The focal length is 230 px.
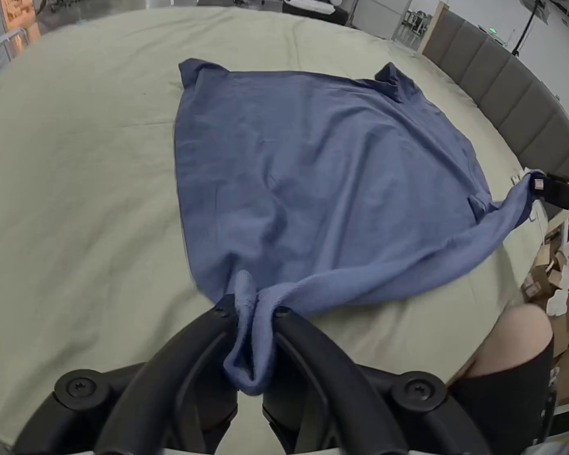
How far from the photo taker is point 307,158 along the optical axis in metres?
0.272

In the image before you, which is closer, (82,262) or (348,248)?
(82,262)

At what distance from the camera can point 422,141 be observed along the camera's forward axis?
0.369 m

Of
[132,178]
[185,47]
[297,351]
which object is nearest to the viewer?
[297,351]

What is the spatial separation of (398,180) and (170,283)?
0.304 m

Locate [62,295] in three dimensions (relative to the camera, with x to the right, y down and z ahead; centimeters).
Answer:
(-18.9, 7.0, 13.3)

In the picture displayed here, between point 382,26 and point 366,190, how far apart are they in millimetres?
3221

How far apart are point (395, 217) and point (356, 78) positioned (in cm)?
36.8

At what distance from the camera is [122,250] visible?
0.556 ft

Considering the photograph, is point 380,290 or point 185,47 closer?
point 380,290

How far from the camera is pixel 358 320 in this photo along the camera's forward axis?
19.9 centimetres

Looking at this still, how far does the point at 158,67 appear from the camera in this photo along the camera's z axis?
29.8cm

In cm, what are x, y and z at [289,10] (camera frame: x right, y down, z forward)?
(15.4, -229.7, 172.4)

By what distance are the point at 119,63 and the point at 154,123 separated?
9.51 inches

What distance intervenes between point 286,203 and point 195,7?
879mm

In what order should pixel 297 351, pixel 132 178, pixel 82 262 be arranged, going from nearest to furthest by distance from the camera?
pixel 297 351, pixel 82 262, pixel 132 178

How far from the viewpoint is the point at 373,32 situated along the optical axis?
7.169ft

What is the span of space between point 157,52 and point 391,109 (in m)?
0.491

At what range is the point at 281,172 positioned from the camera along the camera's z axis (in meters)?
0.252

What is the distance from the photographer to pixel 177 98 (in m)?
0.270

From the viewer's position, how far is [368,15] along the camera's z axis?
210.4 centimetres

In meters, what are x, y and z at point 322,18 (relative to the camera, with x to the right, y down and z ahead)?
(0.496, -2.142, 1.728)
